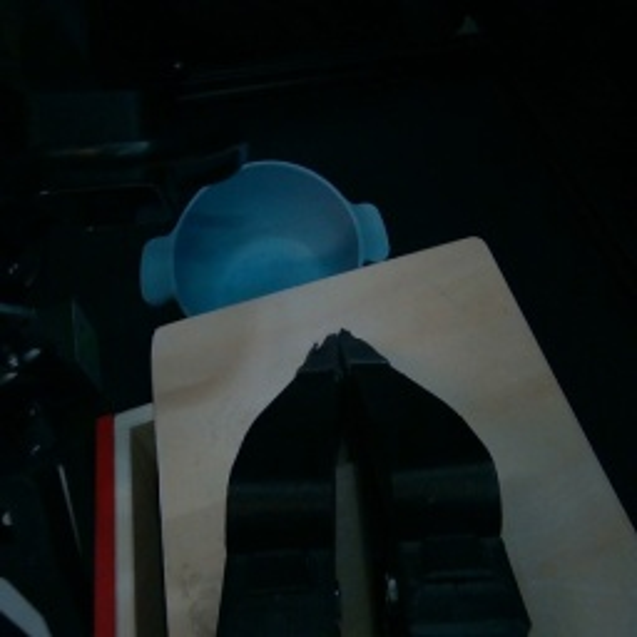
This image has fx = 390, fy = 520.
Pixel 439,481 appears at a camera distance of 7.2 cm.
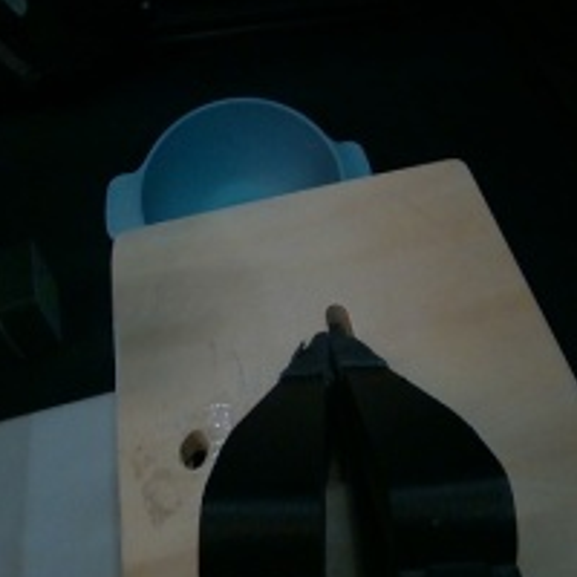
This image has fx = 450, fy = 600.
Pixel 315,520 appears at a camera distance of 7.0 cm.
